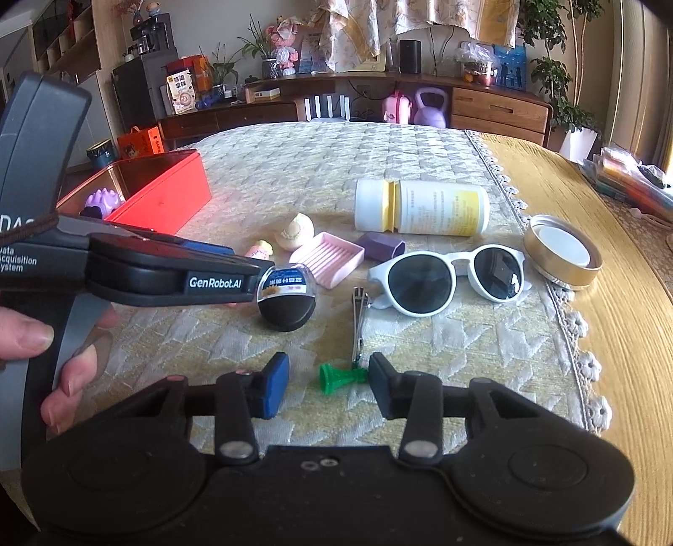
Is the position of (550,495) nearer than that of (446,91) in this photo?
Yes

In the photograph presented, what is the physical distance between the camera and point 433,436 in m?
0.06

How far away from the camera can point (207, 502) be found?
0.04 metres

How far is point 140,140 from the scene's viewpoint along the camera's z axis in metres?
1.84

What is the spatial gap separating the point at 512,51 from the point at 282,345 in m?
1.91

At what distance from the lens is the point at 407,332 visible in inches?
7.31

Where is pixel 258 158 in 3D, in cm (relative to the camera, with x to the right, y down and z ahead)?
(-10.8, -19.2, 43.4)

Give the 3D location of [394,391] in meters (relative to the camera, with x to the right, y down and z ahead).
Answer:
(0.020, 0.033, 0.094)

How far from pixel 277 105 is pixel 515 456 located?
189.7 centimetres

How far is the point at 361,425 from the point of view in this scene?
0.476 feet

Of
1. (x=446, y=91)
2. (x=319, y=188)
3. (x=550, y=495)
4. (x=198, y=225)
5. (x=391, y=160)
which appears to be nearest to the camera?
(x=550, y=495)

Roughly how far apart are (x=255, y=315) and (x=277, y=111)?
1754 millimetres

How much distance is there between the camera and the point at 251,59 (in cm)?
165.9

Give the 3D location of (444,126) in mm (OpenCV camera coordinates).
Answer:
(578, -815, 1367)

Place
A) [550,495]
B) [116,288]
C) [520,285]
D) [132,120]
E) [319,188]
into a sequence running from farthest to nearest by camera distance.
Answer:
[132,120], [319,188], [520,285], [116,288], [550,495]

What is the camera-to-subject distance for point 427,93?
1.34m

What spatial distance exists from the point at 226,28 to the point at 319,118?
3.428 feet

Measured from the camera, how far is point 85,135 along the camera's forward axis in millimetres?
2161

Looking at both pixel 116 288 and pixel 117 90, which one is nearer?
pixel 116 288

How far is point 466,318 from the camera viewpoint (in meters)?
0.19

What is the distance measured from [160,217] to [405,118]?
152.0 centimetres

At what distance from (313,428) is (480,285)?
0.14 meters

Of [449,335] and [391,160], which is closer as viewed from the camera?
[449,335]
